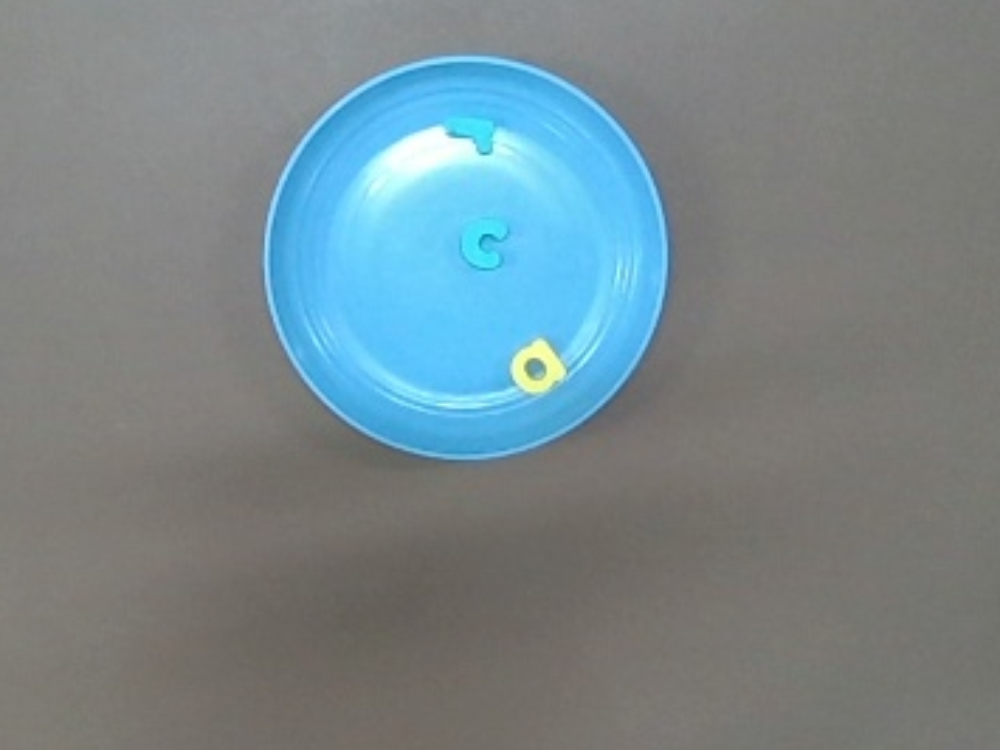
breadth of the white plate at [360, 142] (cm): not in frame
